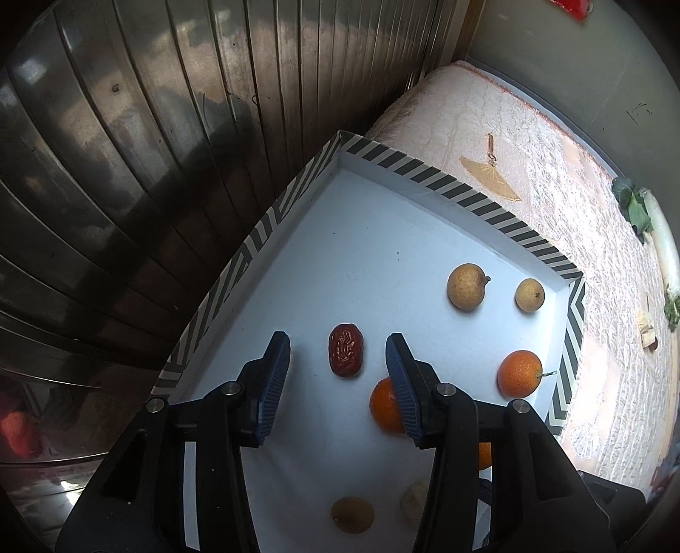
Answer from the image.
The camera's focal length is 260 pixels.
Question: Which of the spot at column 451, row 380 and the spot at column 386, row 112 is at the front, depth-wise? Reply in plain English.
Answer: The spot at column 451, row 380 is closer.

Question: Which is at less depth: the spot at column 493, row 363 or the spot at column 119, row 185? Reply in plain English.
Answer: Pretty sure it's the spot at column 119, row 185.

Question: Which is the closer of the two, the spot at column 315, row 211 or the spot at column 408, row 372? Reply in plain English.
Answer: It's the spot at column 408, row 372.

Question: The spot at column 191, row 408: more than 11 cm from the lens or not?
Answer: nope

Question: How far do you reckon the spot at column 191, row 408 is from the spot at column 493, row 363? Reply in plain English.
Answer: Roughly 17.3 cm.

